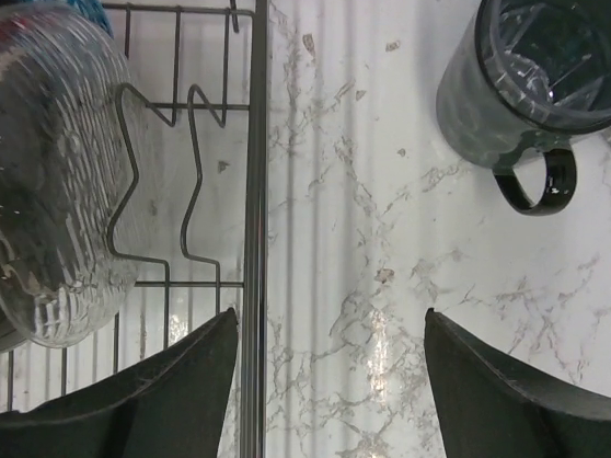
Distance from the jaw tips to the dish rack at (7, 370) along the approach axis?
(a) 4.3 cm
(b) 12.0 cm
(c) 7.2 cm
(a)
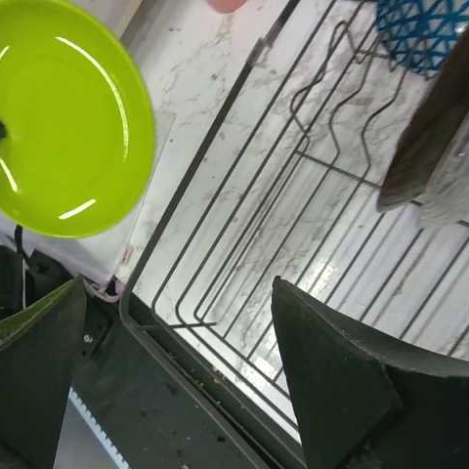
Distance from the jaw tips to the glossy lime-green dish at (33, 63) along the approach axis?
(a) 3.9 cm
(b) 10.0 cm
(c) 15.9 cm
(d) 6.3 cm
(c)
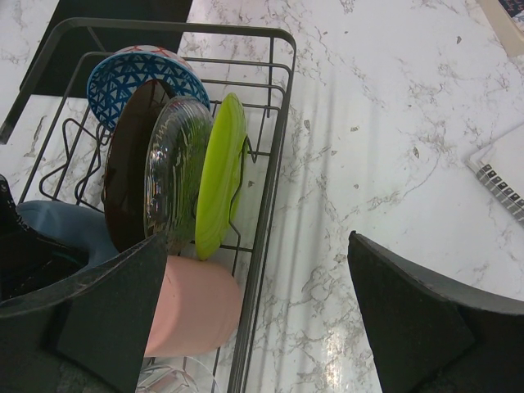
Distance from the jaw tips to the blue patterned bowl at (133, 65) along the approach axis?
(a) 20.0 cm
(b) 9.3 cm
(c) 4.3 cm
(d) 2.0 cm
(a)
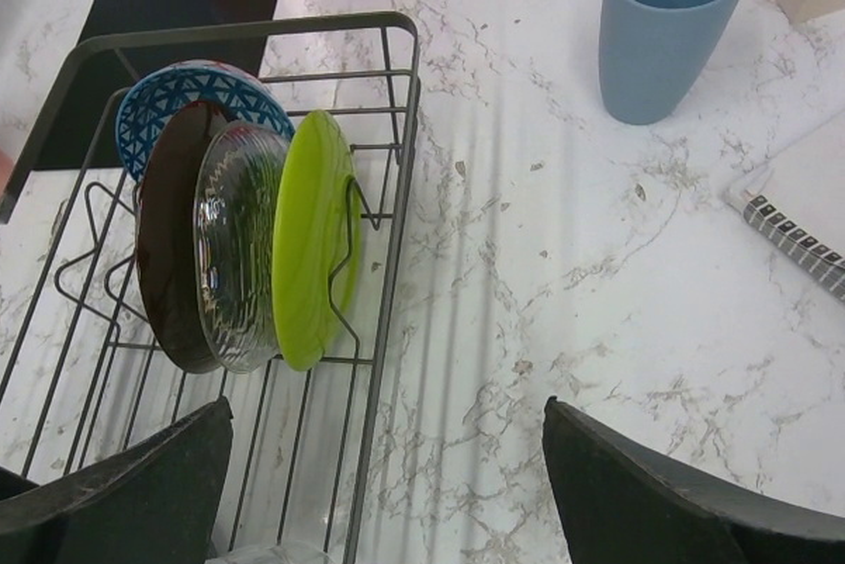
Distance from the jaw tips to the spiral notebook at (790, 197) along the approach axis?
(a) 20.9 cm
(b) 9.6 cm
(a)
